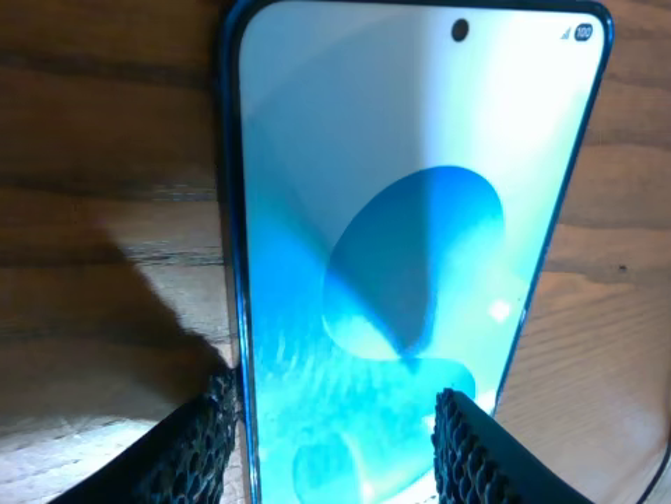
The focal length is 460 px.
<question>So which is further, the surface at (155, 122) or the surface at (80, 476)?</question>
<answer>the surface at (80, 476)</answer>
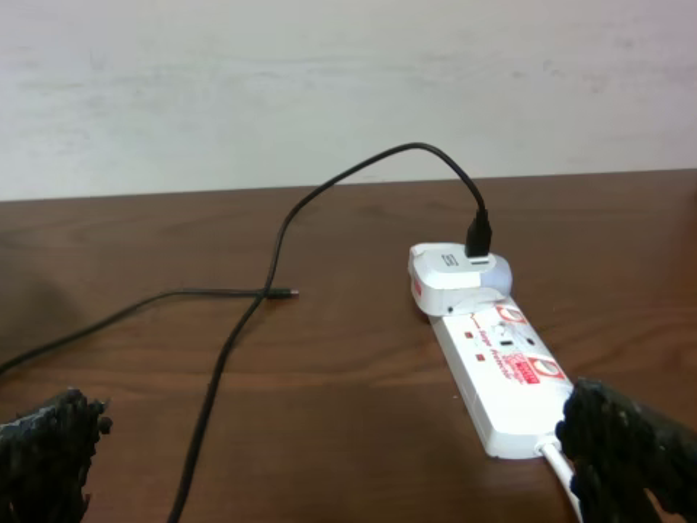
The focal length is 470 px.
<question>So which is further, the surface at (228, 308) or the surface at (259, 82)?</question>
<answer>the surface at (259, 82)</answer>
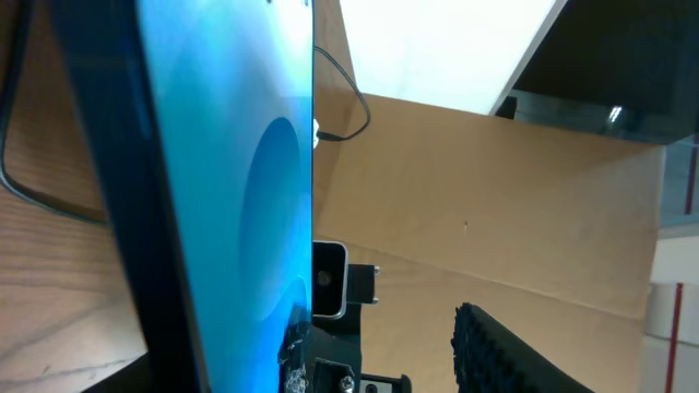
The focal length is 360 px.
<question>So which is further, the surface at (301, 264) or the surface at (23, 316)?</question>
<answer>the surface at (23, 316)</answer>
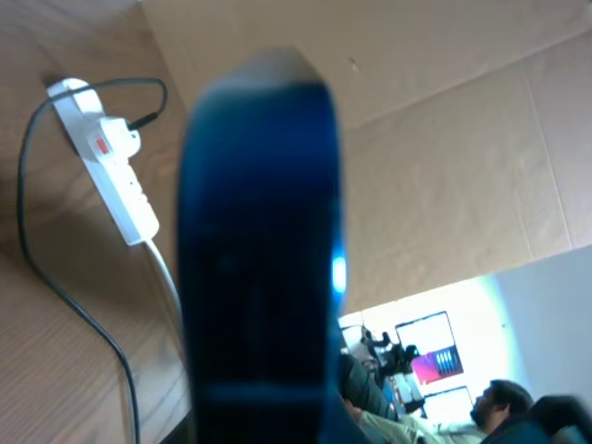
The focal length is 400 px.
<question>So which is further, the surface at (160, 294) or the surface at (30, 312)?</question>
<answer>the surface at (160, 294)</answer>
